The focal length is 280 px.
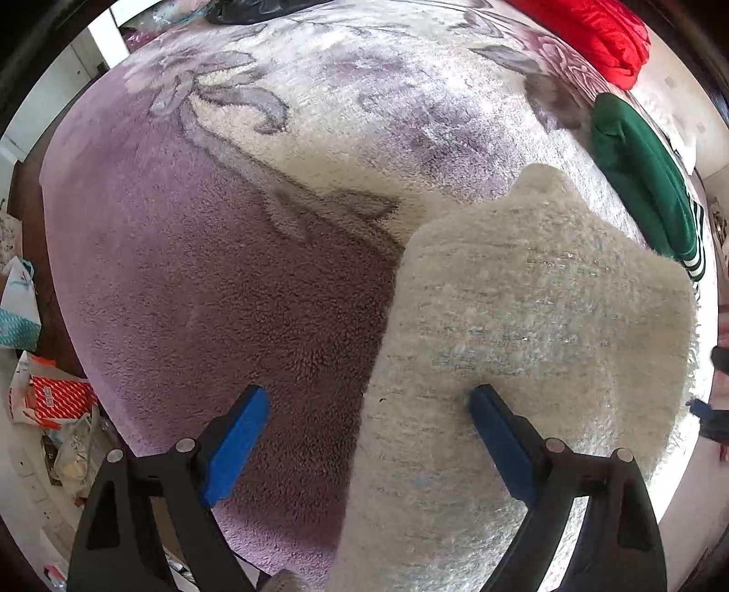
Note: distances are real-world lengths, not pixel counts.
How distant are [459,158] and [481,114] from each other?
0.09 metres

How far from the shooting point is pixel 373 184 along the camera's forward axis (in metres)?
0.20

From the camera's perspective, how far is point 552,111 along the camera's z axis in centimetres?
25.2

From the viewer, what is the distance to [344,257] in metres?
0.18

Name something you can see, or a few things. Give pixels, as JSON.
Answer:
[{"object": "red cloth", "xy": [592, 32]}, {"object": "fluffy cream-white garment", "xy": [538, 345]}]

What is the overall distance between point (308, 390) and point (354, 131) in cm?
20.7

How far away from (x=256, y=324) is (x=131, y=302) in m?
0.11

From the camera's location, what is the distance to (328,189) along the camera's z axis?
0.624 ft

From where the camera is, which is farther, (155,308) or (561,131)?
(561,131)

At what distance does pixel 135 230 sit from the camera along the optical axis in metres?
0.17

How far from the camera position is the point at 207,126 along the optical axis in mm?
190

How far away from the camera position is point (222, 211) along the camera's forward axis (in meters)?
0.18

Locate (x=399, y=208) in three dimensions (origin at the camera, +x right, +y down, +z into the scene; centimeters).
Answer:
(2.6, -7.5, 19.4)

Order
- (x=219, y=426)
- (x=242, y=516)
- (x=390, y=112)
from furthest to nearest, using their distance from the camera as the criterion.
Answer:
(x=390, y=112)
(x=242, y=516)
(x=219, y=426)

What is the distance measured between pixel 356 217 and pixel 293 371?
11.3cm

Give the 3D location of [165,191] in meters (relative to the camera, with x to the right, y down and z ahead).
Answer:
(-0.170, -0.102, 0.177)

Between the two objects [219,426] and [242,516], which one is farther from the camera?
[242,516]

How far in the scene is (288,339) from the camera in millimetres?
172
